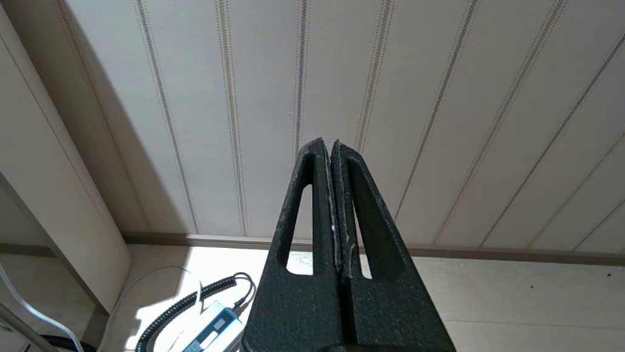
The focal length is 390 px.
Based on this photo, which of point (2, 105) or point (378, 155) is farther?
point (378, 155)

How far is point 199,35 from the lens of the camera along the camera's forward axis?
451mm

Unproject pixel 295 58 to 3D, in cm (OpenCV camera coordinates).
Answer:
(-2.1, -14.3, 47.5)

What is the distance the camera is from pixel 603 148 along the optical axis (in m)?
0.593

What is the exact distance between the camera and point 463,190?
66.6 cm

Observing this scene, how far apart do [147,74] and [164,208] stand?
0.968 ft

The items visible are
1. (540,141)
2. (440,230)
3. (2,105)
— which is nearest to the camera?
(2,105)

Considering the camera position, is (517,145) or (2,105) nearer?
(2,105)

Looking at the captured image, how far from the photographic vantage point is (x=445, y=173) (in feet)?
2.076

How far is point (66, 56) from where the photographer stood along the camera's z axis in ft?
1.546

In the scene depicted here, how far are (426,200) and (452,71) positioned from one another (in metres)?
0.263

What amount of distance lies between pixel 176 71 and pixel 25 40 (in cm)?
18.2

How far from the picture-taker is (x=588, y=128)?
56.2 centimetres

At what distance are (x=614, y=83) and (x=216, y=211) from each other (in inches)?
24.45

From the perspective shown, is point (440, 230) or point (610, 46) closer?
point (610, 46)

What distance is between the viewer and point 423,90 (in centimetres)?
51.1

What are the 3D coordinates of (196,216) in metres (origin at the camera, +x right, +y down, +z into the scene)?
(-0.219, 0.076, 0.731)

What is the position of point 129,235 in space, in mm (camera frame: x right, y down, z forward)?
(-370, 120, 778)

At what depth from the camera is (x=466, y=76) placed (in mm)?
495

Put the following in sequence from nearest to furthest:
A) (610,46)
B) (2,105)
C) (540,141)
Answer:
(2,105), (610,46), (540,141)

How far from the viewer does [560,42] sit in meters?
0.460

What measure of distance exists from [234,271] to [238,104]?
37.7 cm

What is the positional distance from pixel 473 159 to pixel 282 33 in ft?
1.142
